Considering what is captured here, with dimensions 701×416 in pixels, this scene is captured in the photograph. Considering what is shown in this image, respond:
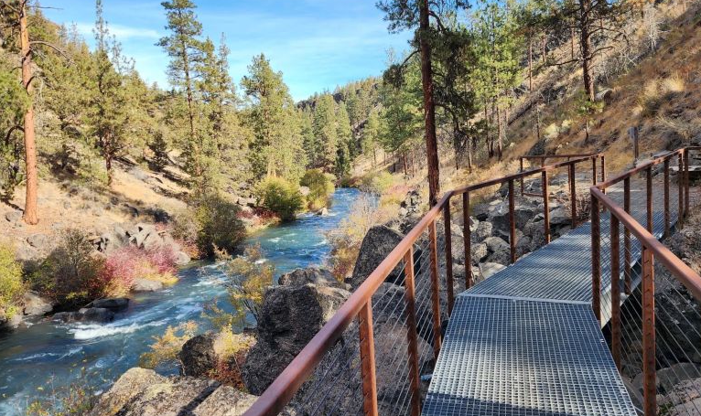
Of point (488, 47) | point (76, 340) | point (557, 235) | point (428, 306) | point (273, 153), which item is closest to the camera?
point (428, 306)

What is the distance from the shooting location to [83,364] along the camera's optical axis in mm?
11128

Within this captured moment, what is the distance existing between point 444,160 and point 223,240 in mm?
28257

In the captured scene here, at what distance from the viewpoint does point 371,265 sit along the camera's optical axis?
31.6 ft

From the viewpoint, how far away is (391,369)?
5332mm

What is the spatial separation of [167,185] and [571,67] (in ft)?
106

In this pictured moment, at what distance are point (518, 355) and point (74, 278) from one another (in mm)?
16266

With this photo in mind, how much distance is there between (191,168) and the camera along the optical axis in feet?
101

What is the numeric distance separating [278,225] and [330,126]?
45722 mm

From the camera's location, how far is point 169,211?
2674 cm

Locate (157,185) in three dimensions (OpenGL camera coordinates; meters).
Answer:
(-13.35, 1.59, -33.25)

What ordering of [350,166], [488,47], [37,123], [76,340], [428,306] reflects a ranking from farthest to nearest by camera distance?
[350,166] > [488,47] > [37,123] > [76,340] > [428,306]

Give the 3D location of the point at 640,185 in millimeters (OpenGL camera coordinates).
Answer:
(8605, 680, -13746)

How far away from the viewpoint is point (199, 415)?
4.14 m

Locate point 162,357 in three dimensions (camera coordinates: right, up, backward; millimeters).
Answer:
(-4175, -3338, -10633)

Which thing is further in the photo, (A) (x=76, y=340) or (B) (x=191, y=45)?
(B) (x=191, y=45)

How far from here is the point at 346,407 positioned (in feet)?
16.6

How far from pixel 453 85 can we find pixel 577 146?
1210 centimetres

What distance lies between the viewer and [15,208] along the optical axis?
69.5 ft

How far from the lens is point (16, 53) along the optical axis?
21214 millimetres

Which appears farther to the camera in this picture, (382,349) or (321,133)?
(321,133)

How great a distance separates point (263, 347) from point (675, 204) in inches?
346

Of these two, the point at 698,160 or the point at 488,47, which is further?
the point at 488,47
